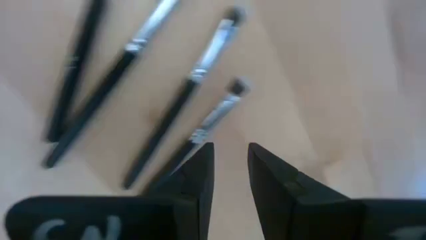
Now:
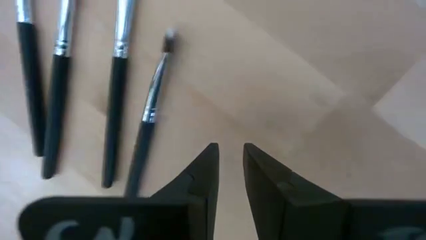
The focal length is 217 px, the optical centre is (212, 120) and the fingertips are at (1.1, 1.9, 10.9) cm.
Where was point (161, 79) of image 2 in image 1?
[226, 112]
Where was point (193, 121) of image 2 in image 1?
[230, 152]
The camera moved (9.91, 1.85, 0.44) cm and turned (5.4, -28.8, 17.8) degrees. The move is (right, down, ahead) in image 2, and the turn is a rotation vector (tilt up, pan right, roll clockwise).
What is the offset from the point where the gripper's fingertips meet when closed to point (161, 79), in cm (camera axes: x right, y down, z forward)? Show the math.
In image 1: (226, 112)
Lens distortion: small
Without the rotation = (226, 112) rotated by (-5.4, 28.8, -17.8) degrees = (348, 109)
Parallax in x = 348 - 161 = 187 px
Pixels from centre = 348 - 212 = 136 px
Depth = (focal length * move right - pixels from centre * move ahead) / parallax = (217 * 9.91 - 136 * 0.44) / 187 = (2150.47 - 59.84) / 187 = 2090.63 / 187 = 11.2 cm
Right of the camera = (x - centre x) * depth / focal length = (161 - 212) * 11.2 / 217 = -2.6 cm
Down from the camera = (y - centre y) * depth / focal length = (79 - 120) * 11.2 / 217 = -2.1 cm
From the fingertips = (right, down, depth) - fingertips = (-2.6, -2.1, 11.2) - (1.1, 1.9, 10.9) = (-3.7, -4.0, 0.3) cm
Between the fingers? no
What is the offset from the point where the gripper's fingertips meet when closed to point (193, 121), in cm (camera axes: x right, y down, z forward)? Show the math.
In image 1: (230, 152)
Lens distortion: small
Without the rotation = (230, 152) rotated by (-5.4, 28.8, -17.8) degrees = (372, 154)
Parallax in x = 372 - 193 = 179 px
Pixels from centre = 372 - 212 = 160 px
Depth = (focal length * move right - pixels from centre * move ahead) / parallax = (217 * 9.91 - 160 * 0.44) / 179 = (2150.47 - 70.4) / 179 = 2080.07 / 179 = 11.6 cm
Right of the camera = (x - centre x) * depth / focal length = (193 - 212) * 11.6 / 217 = -1.0 cm
Down from the camera = (y - centre y) * depth / focal length = (121 - 120) * 11.6 / 217 = 0.1 cm
From the fingertips = (right, down, depth) - fingertips = (-1.0, 0.1, 11.6) - (1.1, 1.9, 10.9) = (-2.1, -1.8, 0.7) cm
Between the fingers? maybe
